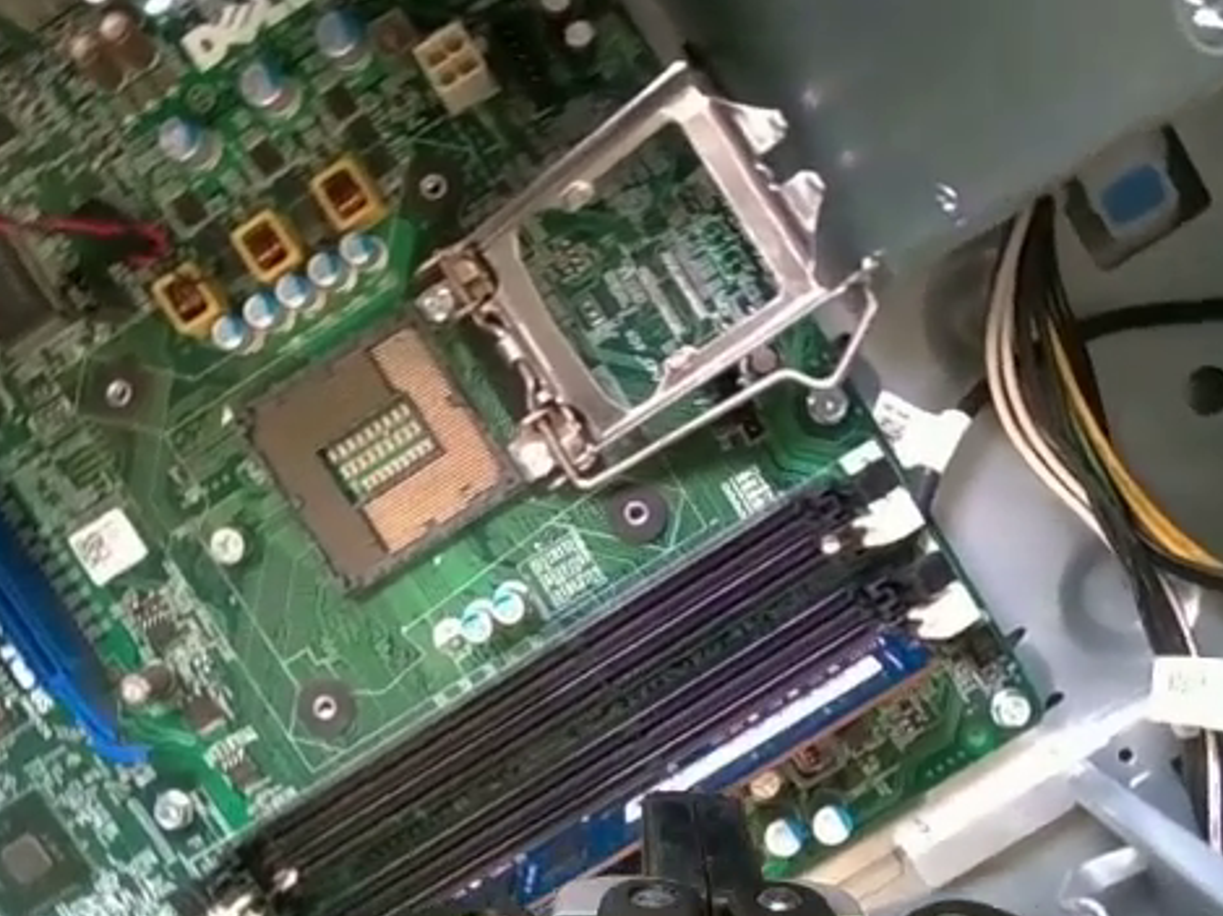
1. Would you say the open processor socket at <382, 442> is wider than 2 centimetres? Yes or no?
yes
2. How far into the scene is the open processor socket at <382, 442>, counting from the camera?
20.3 centimetres
